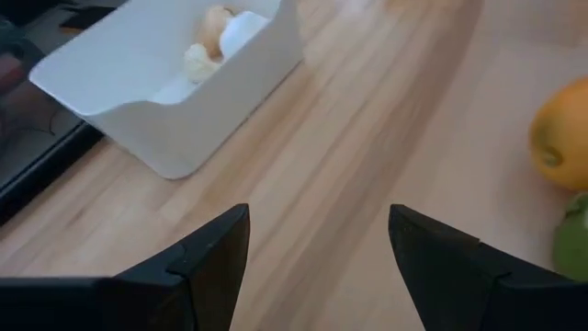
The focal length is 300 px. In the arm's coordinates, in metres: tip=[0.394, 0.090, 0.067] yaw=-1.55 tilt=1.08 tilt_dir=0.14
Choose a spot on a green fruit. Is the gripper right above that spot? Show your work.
Green fruit: at (571, 239)
Where the gripper would land: (342, 283)
Error right in the image: about 0.096 m
Error up in the image: about 0.000 m
Image right, in the arm's axes = (cos(yaw), sin(yaw)) = (cos(-1.55), sin(-1.55)) = (0.021, -1.000)
Image up, in the arm's axes = (-sin(yaw), cos(yaw)) = (1.000, 0.021)
Move = error right * image right + error up * image up = 0.096 * (0.021, -1.000) + 0.000 * (1.000, 0.021) = (0.002, -0.096) m
Target = tip + move = (0.394, 0.090) + (0.002, -0.096) = (0.396, -0.006) m
Length of the move = sqrt(0.002^2 + (-0.096)^2) = 0.096 m
Lined up (within 0.02 m)? 0.096 >= 0.02, so no
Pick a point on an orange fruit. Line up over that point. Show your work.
Orange fruit: at (558, 132)
Where the gripper would land: (342, 283)
Error right in the image: about 0.106 m
Error up in the image: about 0.042 m
Image right, in the arm's axes = (cos(yaw), sin(yaw)) = (cos(-1.55), sin(-1.55)) = (0.021, -1.000)
Image up, in the arm's axes = (-sin(yaw), cos(yaw)) = (1.000, 0.021)
Move = error right * image right + error up * image up = 0.106 * (0.021, -1.000) + 0.042 * (1.000, 0.021) = (0.044, -0.105) m
Target = tip + move = (0.394, 0.090) + (0.044, -0.105) = (0.438, -0.015) m
Length of the move = sqrt(0.044^2 + (-0.105)^2) = 0.114 m
Lined up already (within 0.02 m)? 0.114 >= 0.02, so no
